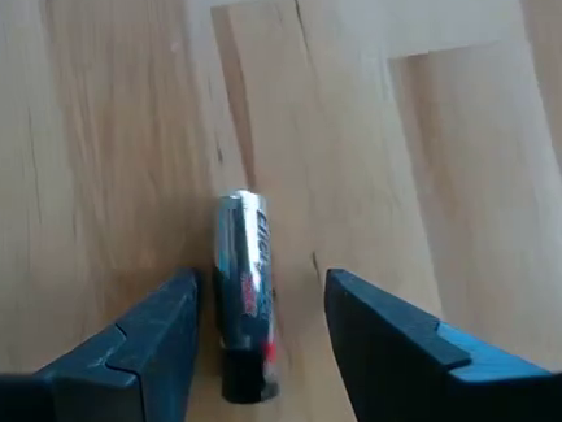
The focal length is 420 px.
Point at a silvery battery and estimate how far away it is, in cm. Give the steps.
Pixel: (244, 292)
Opposite edges: (237, 191), (252, 402)
Span in pixels = √((252 − 237)² + (402 − 191)²) = 212 px
True span ≈ 5.2 cm
Depth = focal length × true span ÷ span in pixels = 420 × 5.2 ÷ 212 = 10.3 cm
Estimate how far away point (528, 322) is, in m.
0.12
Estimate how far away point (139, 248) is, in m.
0.11
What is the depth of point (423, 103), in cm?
12.0
